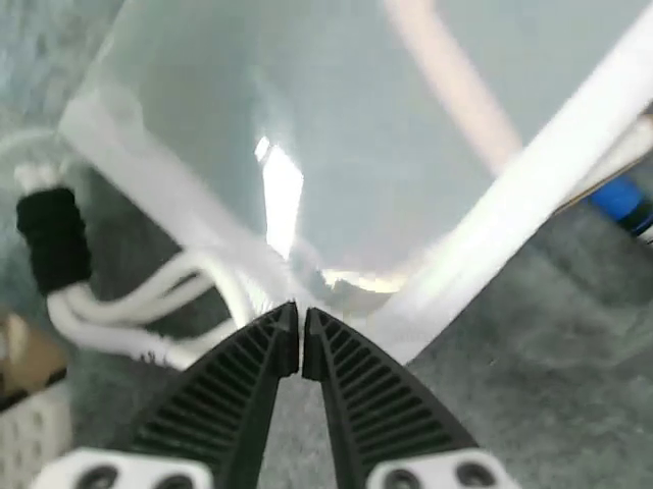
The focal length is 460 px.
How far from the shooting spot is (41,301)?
0.17 metres

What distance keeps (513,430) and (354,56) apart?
0.13 meters

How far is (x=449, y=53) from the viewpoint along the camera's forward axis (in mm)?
139

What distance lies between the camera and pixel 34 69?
0.529 ft

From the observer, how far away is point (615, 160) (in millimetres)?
132

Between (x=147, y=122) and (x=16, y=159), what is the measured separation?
5.3 cm

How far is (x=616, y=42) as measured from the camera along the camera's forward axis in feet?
0.43

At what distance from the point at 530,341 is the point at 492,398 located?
0.070ft

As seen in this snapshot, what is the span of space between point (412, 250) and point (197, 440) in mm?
85

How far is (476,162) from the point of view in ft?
0.46

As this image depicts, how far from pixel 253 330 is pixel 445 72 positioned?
3.71 inches

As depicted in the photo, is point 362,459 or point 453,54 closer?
point 362,459

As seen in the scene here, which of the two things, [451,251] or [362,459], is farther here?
[451,251]

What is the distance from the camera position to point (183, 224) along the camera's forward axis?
0.16 meters

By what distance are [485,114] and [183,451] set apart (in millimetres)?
119

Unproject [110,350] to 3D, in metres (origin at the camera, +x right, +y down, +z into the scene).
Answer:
(-0.080, 0.037, 0.163)

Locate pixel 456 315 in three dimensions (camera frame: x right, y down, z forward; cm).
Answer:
(3.7, 2.2, 14.2)

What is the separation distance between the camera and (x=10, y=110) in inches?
6.46

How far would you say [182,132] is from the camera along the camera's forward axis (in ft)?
0.51

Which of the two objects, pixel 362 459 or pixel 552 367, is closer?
pixel 362 459

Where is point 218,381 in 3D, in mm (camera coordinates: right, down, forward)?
(-24, 28, 96)
